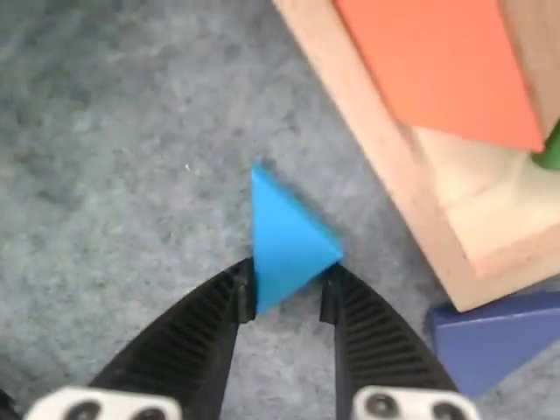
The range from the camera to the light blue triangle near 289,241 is 4.1 in.
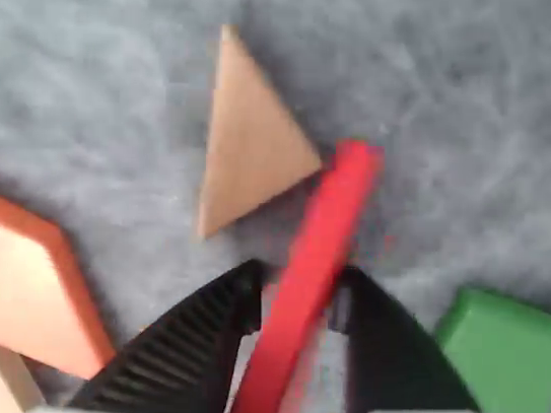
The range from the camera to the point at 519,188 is 4.1 in.
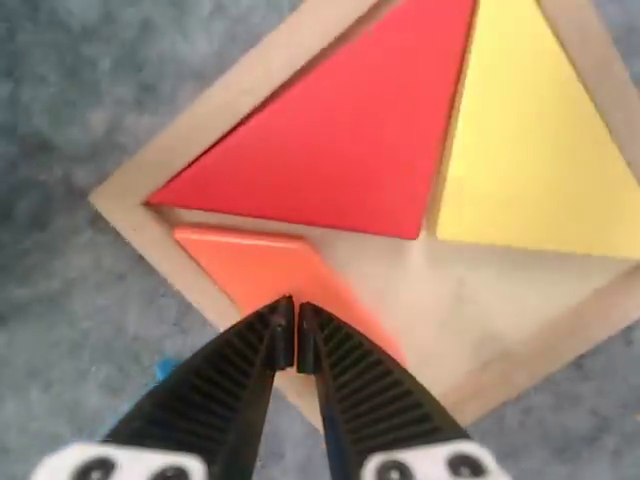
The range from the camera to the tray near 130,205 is 4.5 in.
